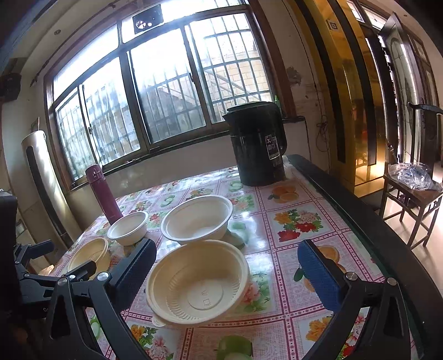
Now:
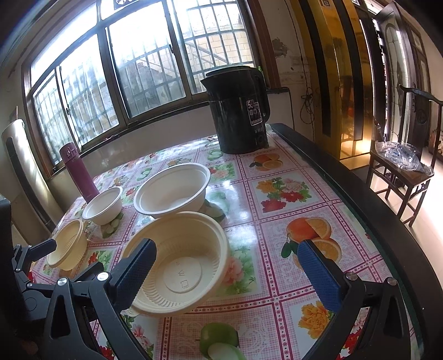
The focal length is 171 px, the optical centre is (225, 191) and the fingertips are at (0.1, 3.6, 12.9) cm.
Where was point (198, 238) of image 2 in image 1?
[220, 263]
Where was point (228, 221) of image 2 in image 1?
[247, 249]
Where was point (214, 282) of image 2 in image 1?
[234, 301]
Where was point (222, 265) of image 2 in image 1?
[242, 287]
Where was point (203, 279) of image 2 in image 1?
[224, 298]
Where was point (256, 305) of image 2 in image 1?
[270, 321]
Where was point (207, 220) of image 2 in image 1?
[229, 247]
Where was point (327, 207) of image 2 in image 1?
[337, 235]
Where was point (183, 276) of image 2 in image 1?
[206, 295]
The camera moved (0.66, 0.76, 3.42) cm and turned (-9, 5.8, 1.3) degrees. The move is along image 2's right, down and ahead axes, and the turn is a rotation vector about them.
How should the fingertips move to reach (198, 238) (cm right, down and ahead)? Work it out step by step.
Same point in image 1: (220, 263)
Lens distortion: small
With the camera's turn undone = (220, 263) rotated by (9, -5.8, -1.3) degrees = (205, 234)
Disparity in x = 205 − 198 = 7 px, too small to triangulate
Depth by eye ≈ 23.0 cm
Right of the camera ≈ -3.8 cm
Down from the camera ≈ 6.6 cm
Offset = (right, down, depth) − fingertips = (-3.8, 6.6, 23.0) − (0.1, 3.6, 12.9) = (-3.9, 3.0, 10.1) cm
Between the fingers? no
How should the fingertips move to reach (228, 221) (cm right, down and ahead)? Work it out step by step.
Same point in image 1: (247, 249)
Lens distortion: small
With the camera's turn undone = (247, 249) rotated by (9, -5.8, -1.3) degrees = (230, 220)
Disparity in x = 230 − 228 = 2 px, too small to triangulate
Depth by eye ≈ 26.9 cm
Right of the camera = (x − centre x) × depth ÷ focal length = (228 − 225) × 26.9 ÷ 171 = 0.5 cm
Down from the camera = (y − centre y) × depth ÷ focal length = (221 − 191) × 26.9 ÷ 171 = 4.7 cm
Offset = (right, down, depth) − fingertips = (0.5, 4.7, 26.9) − (0.1, 3.6, 12.9) = (0.4, 1.1, 14.0) cm
Between the fingers? no
